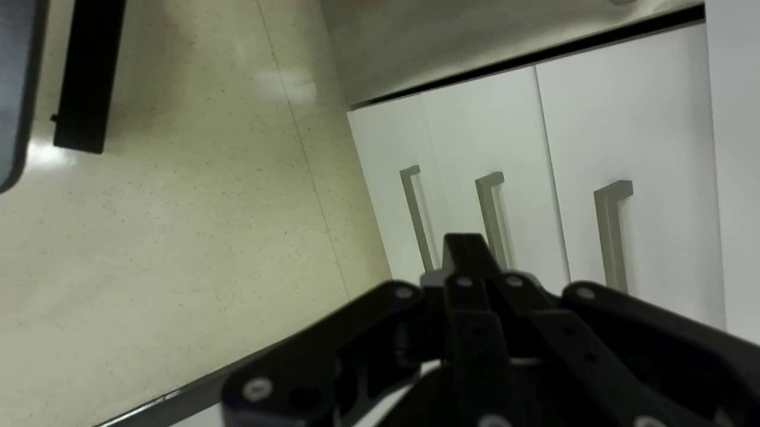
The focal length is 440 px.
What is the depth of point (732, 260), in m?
0.313
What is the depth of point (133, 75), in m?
0.830
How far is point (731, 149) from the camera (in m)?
0.291
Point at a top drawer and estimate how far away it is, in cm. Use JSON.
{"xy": [656, 149], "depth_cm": 34.1}
